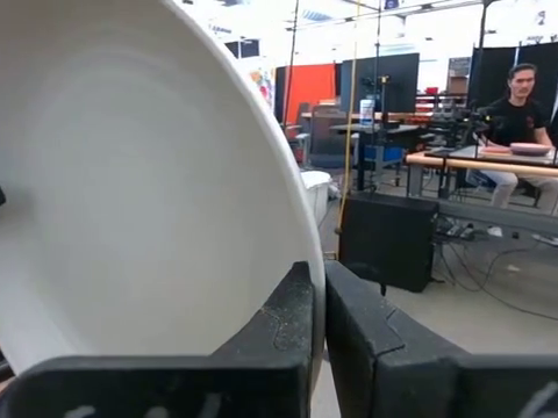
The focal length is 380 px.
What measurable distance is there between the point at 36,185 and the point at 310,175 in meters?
3.020

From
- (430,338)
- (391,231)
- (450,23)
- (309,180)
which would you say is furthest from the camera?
(450,23)

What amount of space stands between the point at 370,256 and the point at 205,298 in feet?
8.012

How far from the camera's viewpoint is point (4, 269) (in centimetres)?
18.7

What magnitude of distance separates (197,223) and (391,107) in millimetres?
2908

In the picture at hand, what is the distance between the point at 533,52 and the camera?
3.062 meters

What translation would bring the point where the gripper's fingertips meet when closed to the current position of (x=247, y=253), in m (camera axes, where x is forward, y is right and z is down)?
(0.031, -0.024, -0.002)

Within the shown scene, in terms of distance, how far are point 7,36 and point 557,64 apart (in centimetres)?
384.2

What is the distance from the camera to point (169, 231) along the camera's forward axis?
6.40 inches

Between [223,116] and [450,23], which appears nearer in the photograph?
[223,116]

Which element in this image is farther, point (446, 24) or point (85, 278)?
point (446, 24)

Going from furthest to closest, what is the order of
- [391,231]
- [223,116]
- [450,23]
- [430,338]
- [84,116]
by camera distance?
[450,23], [391,231], [84,116], [223,116], [430,338]

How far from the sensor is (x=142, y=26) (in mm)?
127

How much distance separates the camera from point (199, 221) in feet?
0.503

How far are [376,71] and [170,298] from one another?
9.488 feet

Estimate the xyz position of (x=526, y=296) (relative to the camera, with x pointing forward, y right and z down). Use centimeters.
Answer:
(234.4, 156.8, 55.7)

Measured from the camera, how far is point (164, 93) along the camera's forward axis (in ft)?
0.463

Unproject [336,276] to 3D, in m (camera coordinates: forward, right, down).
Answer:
(0.094, 0.014, 0.017)

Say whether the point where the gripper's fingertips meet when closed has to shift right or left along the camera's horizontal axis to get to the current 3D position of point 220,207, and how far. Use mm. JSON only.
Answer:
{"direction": "left", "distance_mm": 35}

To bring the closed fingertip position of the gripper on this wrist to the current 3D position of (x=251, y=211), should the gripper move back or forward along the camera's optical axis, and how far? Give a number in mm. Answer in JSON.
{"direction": "forward", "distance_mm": 24}

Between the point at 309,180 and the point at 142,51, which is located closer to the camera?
the point at 142,51

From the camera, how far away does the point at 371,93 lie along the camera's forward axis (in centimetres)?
283.8

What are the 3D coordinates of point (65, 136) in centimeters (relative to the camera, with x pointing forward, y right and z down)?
(17.3, -9.7, -3.3)

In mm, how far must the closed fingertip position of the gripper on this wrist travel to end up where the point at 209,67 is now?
72

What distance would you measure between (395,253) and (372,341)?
248.4 centimetres

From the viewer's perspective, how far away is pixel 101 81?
0.506 ft

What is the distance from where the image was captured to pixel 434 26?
435.5 centimetres
